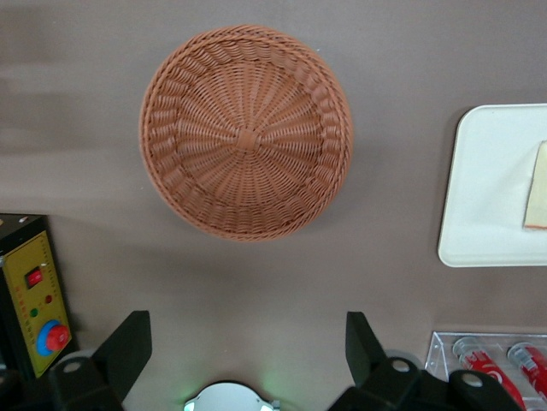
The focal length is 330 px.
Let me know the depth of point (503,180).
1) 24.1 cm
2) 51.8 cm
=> 2)
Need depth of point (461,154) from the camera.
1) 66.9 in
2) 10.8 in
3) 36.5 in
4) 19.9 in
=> 4)
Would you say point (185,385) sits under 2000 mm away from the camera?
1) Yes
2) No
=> 1)
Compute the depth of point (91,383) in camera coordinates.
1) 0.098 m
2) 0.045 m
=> 1)
